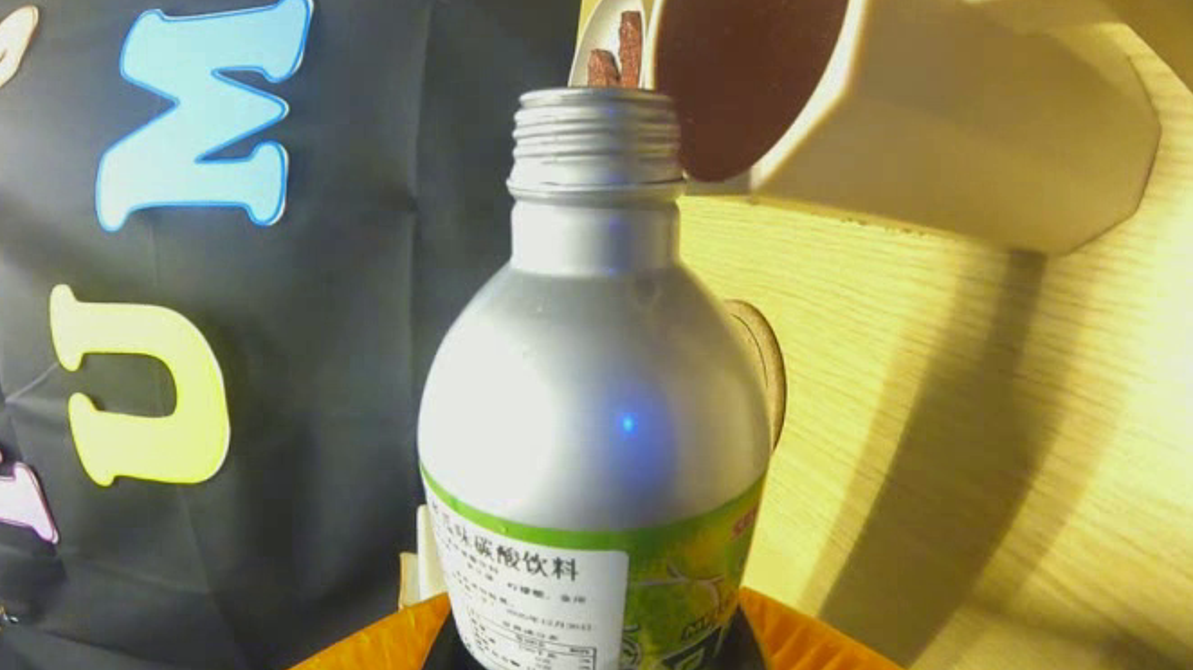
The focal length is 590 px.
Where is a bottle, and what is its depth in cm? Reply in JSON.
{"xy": [591, 397], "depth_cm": 8.3}
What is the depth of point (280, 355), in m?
0.66
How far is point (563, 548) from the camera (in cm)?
8.6
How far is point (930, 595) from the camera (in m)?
0.18
